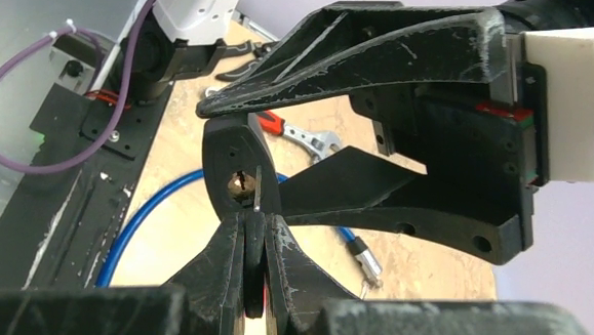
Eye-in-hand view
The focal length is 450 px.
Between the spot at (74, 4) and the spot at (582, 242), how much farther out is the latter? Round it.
Around 30 centimetres.
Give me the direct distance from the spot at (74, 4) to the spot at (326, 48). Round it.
Around 47 centimetres.
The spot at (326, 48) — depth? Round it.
Around 20 centimetres.
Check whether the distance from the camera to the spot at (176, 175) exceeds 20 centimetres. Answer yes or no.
Yes.
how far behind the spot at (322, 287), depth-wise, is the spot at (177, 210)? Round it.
Around 44 centimetres.
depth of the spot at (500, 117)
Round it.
Around 16 centimetres.
